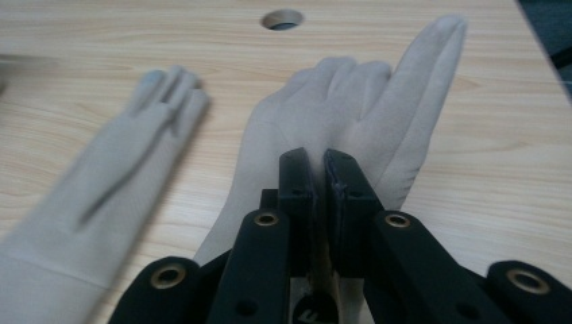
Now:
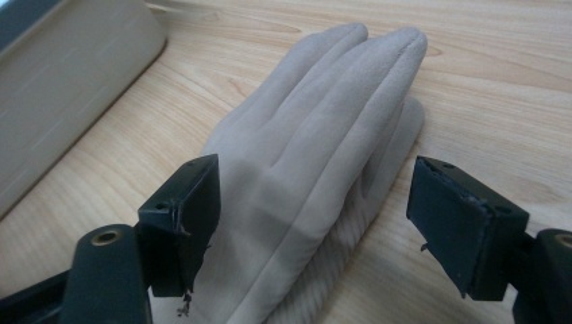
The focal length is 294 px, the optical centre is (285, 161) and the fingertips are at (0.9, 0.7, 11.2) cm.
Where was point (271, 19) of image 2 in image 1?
[106, 63]
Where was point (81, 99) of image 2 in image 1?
out of view
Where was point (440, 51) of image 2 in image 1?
[216, 70]
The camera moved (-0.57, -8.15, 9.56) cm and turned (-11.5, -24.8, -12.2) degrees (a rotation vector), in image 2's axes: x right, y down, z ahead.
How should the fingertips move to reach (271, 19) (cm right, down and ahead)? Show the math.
Match in image 1: (106, 63)
Lens distortion: small
Without the rotation = (106, 63) rotated by (11.5, 24.8, 12.2) degrees = (271, -12)
Disparity in y = -12 - 19 = -31 px
Pixels from centre = -12 - 161 = -173 px
Depth = (focal length * move down - pixels from centre * move ahead) / disparity = (294 * (-8.15) - (-173) * 9.56) / (-31) = (-2396.1 - (-1653.88)) / (-31) = -742.22 / (-31) = 23.9 cm
Right of the camera = (x - centre x) * depth / focal length = (271 - 285) * 23.9 / 294 = -1.1 cm
Down from the camera = (y - centre y) * depth / focal length = (19 - 161) * 23.9 / 294 = -11.5 cm
Offset = (right, down, depth) - fingertips = (-1.1, -11.5, 23.9) - (0.9, 0.7, 11.2) = (-2.0, -12.2, 12.7) cm
Between the fingers? no
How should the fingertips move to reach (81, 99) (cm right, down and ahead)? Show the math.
Match in image 1: out of view, so can't triangulate
Depth by eye: about 22.4 cm
Right of the camera: about -15.7 cm
Down from the camera: about -4.8 cm
Offset = (right, down, depth) - fingertips = (-15.7, -4.8, 22.4) - (0.9, 0.7, 11.2) = (-16.6, -5.5, 11.2) cm
Between the fingers? no
